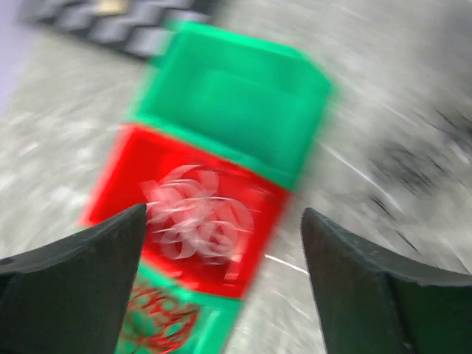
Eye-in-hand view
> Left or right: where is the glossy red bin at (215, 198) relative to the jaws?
left
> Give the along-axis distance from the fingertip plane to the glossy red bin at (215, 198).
approximately 12.0cm
